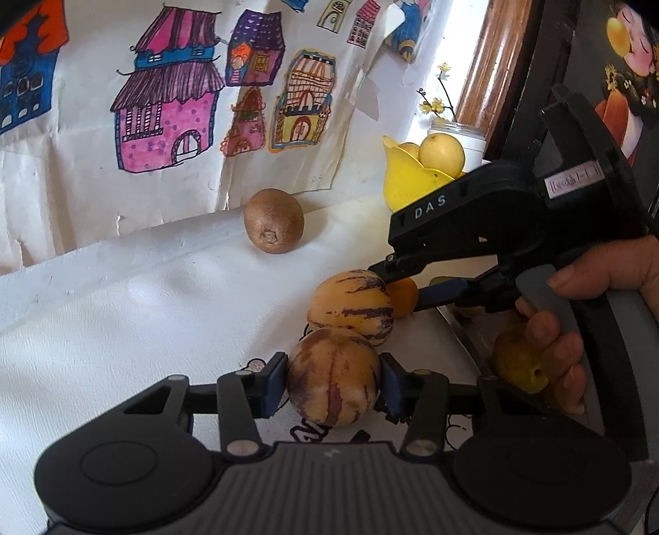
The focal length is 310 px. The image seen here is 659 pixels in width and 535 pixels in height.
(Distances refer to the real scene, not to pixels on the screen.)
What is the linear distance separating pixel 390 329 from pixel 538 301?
0.090 m

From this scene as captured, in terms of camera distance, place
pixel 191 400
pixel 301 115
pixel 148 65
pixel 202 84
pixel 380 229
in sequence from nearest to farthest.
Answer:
pixel 191 400 → pixel 148 65 → pixel 202 84 → pixel 301 115 → pixel 380 229

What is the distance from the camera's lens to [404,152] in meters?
0.337

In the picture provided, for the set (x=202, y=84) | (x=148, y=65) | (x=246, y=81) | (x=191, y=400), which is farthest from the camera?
(x=246, y=81)

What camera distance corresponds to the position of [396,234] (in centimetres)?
16.2

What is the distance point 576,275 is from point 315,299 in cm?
14.4

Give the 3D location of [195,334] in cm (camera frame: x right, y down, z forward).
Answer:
(-8.2, 2.9, 17.0)

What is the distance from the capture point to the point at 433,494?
0.045 metres

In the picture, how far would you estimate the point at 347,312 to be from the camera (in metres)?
0.168

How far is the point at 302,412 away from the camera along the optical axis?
0.129 metres

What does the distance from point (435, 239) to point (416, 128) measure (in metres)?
0.385

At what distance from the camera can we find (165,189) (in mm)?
176

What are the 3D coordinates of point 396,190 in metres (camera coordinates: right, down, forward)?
(0.084, -0.125, 0.381)

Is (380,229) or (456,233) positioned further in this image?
(380,229)

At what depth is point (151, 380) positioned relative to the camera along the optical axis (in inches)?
5.28

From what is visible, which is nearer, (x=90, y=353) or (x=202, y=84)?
(x=90, y=353)

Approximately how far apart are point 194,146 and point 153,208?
51 mm

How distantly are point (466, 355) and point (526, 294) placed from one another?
88 millimetres

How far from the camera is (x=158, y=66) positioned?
4.85 inches

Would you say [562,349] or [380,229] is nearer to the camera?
[562,349]

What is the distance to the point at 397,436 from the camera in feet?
0.496

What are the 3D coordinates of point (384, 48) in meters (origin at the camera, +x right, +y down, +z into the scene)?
(0.065, -0.295, 0.289)

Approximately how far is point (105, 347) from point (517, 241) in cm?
23.3
